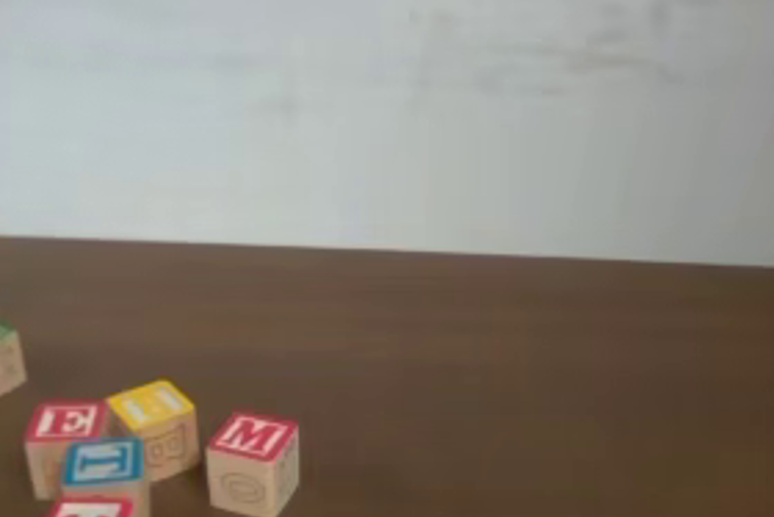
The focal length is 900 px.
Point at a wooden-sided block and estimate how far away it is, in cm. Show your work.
Location: (250, 457)
Edge pixels: (245, 512), (261, 416)
Size in the image = √((261 - 245)² + (512 - 416)²) = 97 px
True size ≈ 4.1 cm
Distance from the camera = focal length × true size / size in the image = 900 × 4.1 / 97 = 38.0 cm
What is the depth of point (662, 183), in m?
0.595
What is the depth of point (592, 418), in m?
0.450
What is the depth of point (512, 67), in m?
0.562
